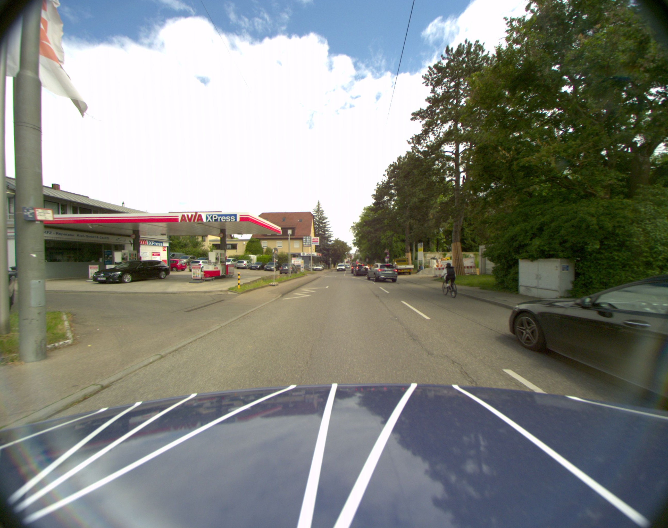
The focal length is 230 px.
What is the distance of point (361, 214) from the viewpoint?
61.2 metres

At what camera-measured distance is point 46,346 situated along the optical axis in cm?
417

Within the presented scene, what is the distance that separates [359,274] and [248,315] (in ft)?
74.7

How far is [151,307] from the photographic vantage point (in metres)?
8.92

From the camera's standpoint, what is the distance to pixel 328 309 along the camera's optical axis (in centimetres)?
873

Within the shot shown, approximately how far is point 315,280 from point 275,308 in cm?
1493

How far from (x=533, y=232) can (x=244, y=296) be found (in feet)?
42.6

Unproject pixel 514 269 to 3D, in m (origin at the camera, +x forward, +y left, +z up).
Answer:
(11.09, -8.47, -0.12)

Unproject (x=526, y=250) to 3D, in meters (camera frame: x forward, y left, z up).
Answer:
(10.09, -8.20, 0.71)

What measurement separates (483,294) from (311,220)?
4611cm

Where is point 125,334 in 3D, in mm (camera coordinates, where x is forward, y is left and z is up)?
(5852, 5240, -1683)

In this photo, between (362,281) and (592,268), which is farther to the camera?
(362,281)

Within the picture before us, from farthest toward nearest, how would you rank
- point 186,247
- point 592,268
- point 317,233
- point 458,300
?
1. point 317,233
2. point 186,247
3. point 458,300
4. point 592,268

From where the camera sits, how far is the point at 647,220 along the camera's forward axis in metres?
6.73

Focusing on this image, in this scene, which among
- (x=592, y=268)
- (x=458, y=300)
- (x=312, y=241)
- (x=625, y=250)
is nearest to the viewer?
(x=625, y=250)

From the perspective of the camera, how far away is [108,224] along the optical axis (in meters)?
15.3

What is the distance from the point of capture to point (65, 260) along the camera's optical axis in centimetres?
2145

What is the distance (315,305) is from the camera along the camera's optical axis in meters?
9.76

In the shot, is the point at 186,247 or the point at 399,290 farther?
the point at 186,247

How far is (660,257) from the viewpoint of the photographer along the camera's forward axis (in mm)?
6410

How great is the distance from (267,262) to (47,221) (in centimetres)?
3882

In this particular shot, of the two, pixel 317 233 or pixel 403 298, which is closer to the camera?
pixel 403 298

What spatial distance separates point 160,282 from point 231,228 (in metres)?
6.05
